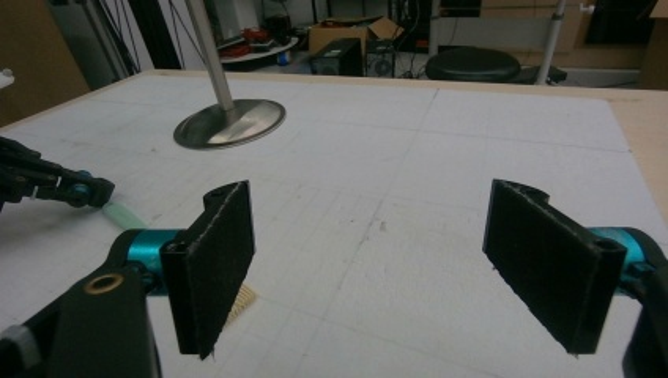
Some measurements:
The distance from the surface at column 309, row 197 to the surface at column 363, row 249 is 8 cm.
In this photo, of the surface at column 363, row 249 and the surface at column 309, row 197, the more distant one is the surface at column 309, row 197.
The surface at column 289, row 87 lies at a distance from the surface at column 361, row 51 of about 162 cm.
